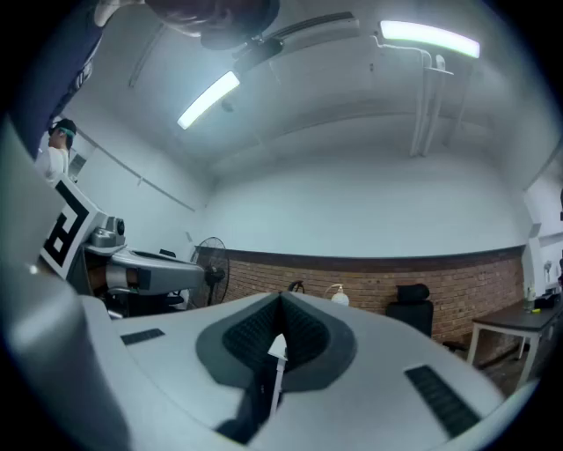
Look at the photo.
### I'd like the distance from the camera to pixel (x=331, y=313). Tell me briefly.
The camera depth at pixel (x=331, y=313) is 7 cm.

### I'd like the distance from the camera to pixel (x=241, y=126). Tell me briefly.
The camera depth at pixel (x=241, y=126) is 183 cm.

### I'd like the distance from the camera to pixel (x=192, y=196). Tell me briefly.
The camera depth at pixel (x=192, y=196) is 256 cm.

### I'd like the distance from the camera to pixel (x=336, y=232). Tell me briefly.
The camera depth at pixel (x=336, y=232) is 137 cm.

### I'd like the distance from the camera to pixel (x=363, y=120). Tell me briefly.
The camera depth at pixel (x=363, y=120) is 138 cm.

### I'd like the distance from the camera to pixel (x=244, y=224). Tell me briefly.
The camera depth at pixel (x=244, y=224) is 201 cm.

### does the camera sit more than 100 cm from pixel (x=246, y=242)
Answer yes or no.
Yes

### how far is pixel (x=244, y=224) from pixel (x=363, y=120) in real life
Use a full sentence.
Pixel (x=244, y=224) lies at a distance from pixel (x=363, y=120) of about 233 cm.

